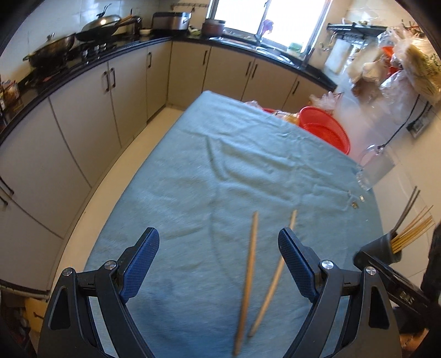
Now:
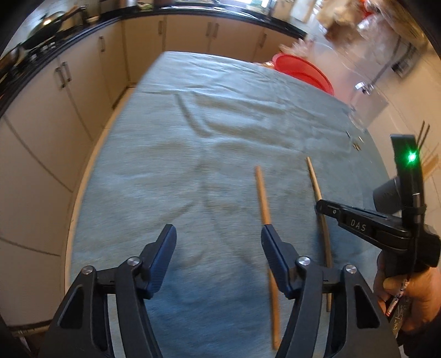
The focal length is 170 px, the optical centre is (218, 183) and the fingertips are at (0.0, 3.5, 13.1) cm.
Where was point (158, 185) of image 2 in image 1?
[178, 208]
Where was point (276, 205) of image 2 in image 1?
[263, 243]
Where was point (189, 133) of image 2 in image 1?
[210, 175]
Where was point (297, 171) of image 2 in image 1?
[287, 221]
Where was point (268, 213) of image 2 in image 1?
[254, 248]
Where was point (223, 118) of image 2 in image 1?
[238, 167]
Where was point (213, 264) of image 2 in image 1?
[204, 273]
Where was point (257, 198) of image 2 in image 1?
[249, 235]
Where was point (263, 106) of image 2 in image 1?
[275, 162]
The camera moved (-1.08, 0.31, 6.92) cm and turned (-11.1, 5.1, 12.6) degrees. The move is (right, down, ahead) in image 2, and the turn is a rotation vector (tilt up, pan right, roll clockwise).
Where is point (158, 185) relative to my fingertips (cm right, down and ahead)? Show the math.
Match in image 1: (178, 208)
Lens distortion: small
Corrected for the turn = (178, 208) rotated by (11.1, -5.1, -12.6) degrees = (165, 185)
Disparity in x = 165 - 158 = 7 px, too small to triangulate
Depth ≈ 18.4 cm
Right of the camera ≈ -6.9 cm
Down from the camera ≈ 0.2 cm
From the fingertips = (right, down, depth) - fingertips = (-6.9, 0.2, 18.4) - (0.0, 3.5, 13.1) = (-6.9, -3.3, 5.3) cm
Between the fingers? no
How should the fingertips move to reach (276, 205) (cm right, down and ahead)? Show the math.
Match in image 1: (263, 243)
Lens distortion: too large to triangulate
Depth ≈ 20.4 cm
Right of the camera ≈ 7.2 cm
Down from the camera ≈ 2.7 cm
From the fingertips = (right, down, depth) - fingertips = (7.2, 2.7, 20.4) - (0.0, 3.5, 13.1) = (7.2, -0.8, 7.3) cm
Between the fingers? no
